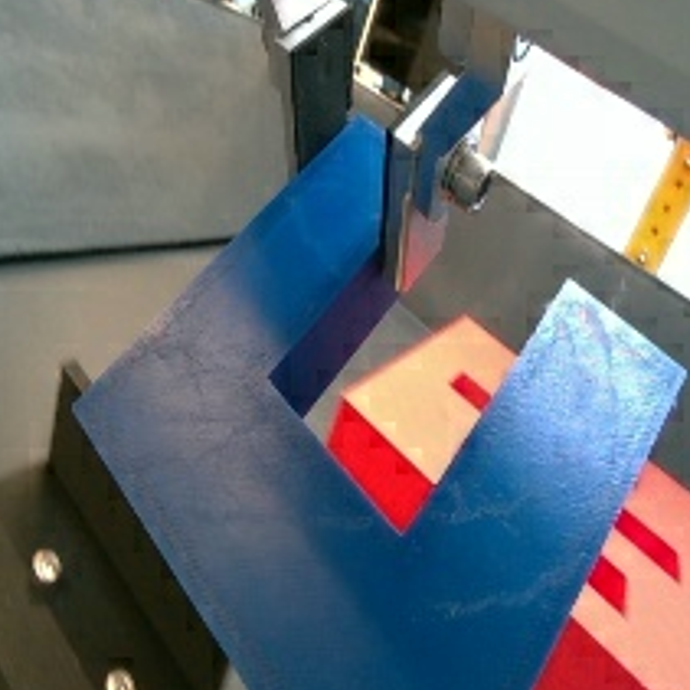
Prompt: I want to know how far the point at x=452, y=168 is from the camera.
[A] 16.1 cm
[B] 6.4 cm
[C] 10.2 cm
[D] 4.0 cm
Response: [A]

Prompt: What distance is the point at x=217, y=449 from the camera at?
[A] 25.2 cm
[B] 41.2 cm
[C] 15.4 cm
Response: [C]

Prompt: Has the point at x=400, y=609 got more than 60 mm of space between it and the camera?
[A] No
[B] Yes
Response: [B]

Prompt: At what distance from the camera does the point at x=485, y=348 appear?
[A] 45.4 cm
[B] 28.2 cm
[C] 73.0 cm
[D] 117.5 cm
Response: [A]

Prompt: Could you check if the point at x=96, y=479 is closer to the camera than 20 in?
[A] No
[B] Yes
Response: [B]

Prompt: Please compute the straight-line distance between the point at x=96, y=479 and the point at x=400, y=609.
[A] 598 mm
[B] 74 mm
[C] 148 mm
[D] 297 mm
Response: [C]

